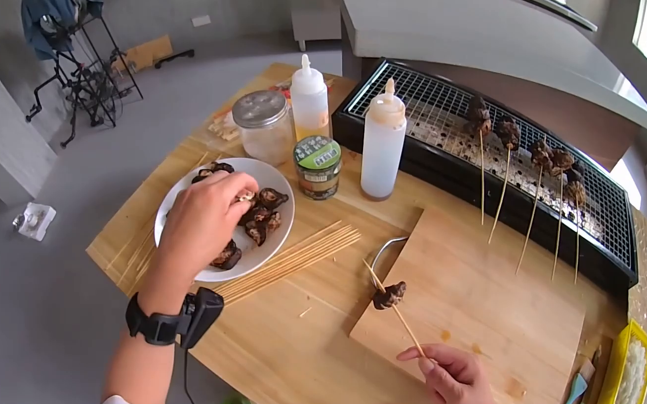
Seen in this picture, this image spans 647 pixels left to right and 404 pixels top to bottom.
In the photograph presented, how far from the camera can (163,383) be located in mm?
248

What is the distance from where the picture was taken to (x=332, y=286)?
14.29 inches

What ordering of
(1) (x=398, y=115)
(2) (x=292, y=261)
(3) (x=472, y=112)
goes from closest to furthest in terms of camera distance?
(1) (x=398, y=115) < (2) (x=292, y=261) < (3) (x=472, y=112)

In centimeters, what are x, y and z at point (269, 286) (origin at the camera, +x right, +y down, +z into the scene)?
(-6.5, 10.5, 36.2)

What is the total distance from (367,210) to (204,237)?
9.98 inches

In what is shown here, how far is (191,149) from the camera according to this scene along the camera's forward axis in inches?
20.22

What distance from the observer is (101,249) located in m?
0.39

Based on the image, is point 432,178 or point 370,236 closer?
point 370,236

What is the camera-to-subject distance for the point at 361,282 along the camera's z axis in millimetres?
365

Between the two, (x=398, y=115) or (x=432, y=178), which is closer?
(x=398, y=115)

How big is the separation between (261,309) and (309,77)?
0.972ft

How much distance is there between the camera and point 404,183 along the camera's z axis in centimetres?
46.8

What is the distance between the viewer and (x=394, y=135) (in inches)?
13.82

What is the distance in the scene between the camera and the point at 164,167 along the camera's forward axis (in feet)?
1.63

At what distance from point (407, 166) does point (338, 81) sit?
26.6cm

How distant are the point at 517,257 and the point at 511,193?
3.59 inches

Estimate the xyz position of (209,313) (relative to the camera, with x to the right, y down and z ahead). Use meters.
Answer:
(-0.111, 0.111, 0.271)

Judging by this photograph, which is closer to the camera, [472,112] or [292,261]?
[292,261]

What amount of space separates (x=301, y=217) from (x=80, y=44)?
96.22 inches

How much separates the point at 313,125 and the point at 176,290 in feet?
0.92

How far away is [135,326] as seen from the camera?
209mm

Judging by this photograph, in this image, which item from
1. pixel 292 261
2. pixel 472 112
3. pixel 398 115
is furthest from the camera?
pixel 472 112

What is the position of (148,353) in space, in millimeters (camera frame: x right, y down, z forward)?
(-159, 141, 222)
